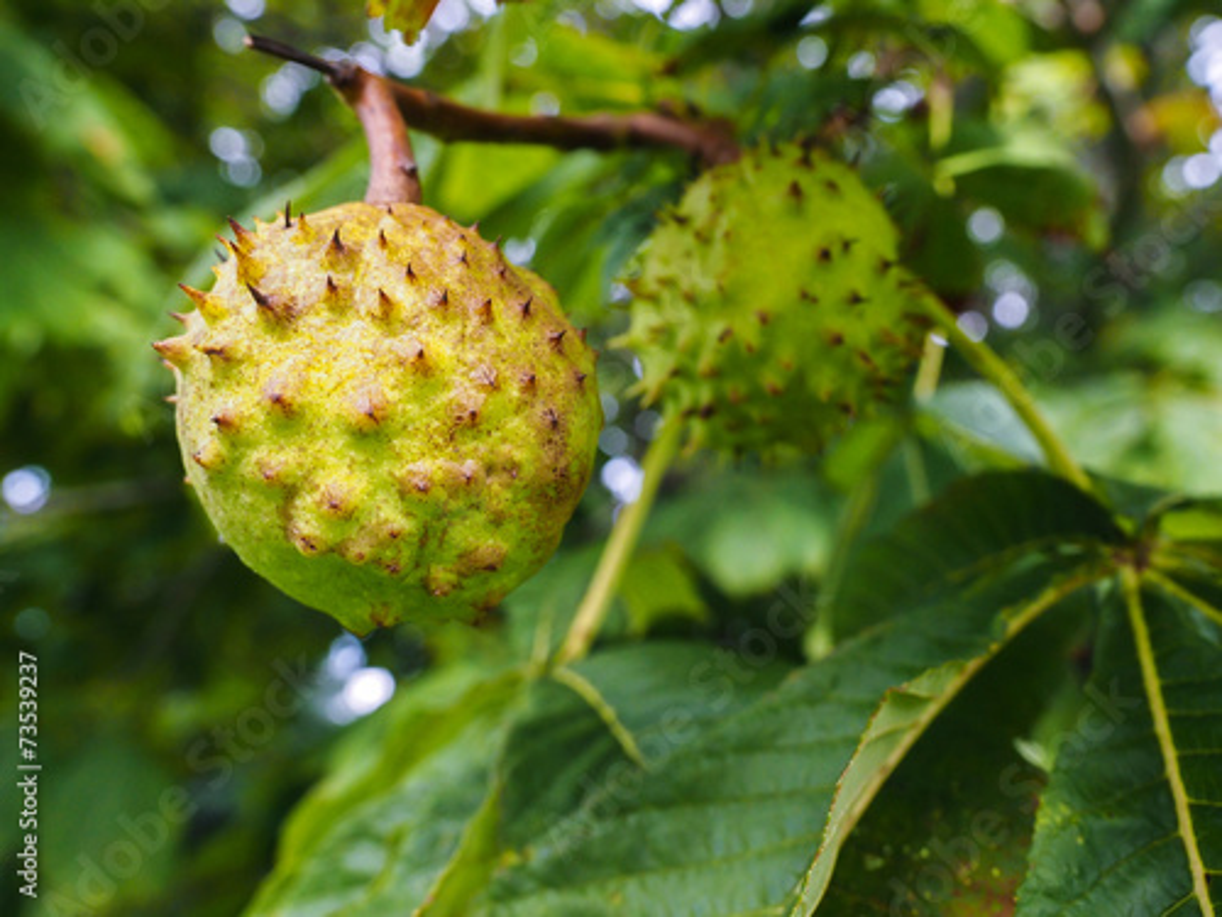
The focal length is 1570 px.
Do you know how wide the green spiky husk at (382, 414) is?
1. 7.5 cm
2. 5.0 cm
2
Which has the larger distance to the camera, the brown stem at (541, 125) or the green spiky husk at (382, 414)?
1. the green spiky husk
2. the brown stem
2
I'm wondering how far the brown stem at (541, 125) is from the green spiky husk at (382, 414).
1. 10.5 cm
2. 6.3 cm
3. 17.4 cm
2
